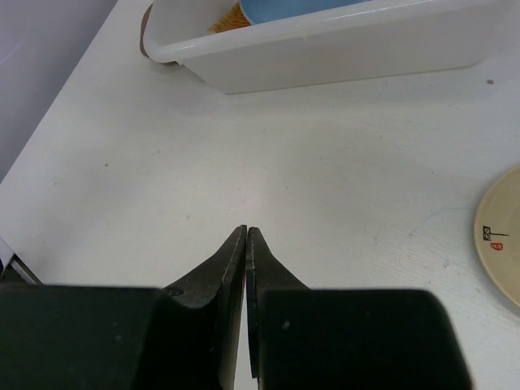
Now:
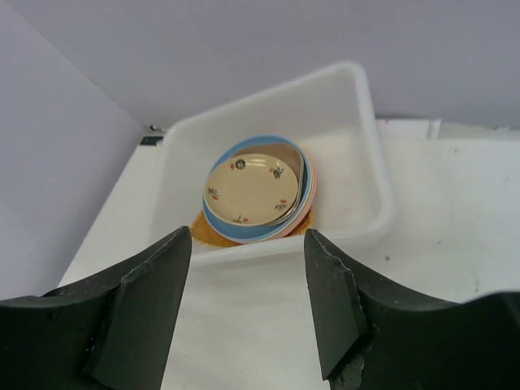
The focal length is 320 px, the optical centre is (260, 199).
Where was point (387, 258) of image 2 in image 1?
[491, 82]
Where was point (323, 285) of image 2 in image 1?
on the gripper
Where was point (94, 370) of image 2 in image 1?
on the gripper
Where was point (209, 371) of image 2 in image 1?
[220, 204]
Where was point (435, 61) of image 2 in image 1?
out of view
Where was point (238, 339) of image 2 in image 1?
[261, 171]
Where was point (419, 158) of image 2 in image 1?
out of view
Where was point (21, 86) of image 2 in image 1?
out of view
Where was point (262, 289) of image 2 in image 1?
[301, 116]
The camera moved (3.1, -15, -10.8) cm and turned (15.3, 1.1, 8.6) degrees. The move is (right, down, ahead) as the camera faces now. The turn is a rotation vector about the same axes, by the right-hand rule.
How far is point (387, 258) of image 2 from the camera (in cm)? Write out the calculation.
Match in image 1: (491, 82)
Lens distortion: small
Without the rotation = (491, 82) rotated by (-15.3, -1.1, -8.6) degrees = (454, 143)
Shift in y = 143 - 258 = -115 px
Pixels from centre = 143 - 199 = -56 px
Depth = (focal length · move down - pixels from centre · move ahead) / shift = (320 · (-15) - (-56) · (-10.8)) / (-115) = (-4800 - 604.8) / (-115) = -5404.8 / (-115) = 47.0 cm
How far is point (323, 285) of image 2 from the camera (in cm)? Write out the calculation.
Match in image 1: it moves with the camera, so can't triangulate
Depth ≈ 10.5 cm
